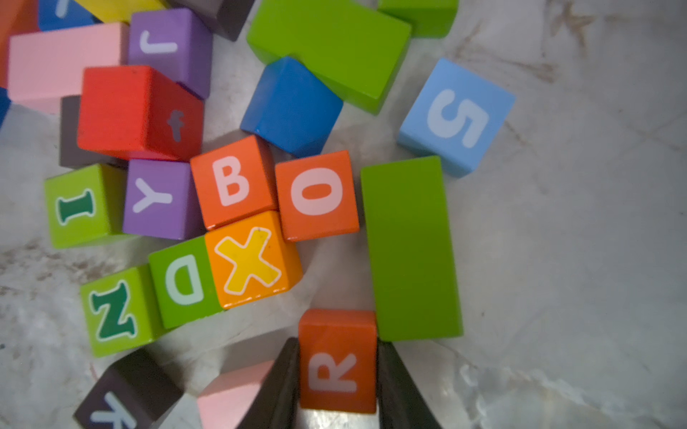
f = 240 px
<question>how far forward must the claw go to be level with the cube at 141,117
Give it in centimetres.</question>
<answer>2.8</answer>
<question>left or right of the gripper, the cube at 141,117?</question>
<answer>left</answer>
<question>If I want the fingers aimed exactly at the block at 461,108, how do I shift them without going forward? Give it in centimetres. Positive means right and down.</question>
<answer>(4.2, -8.1)</answer>
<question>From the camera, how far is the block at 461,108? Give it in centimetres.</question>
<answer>8.5</answer>
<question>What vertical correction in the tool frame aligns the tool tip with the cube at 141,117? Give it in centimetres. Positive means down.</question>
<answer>-7.8</answer>
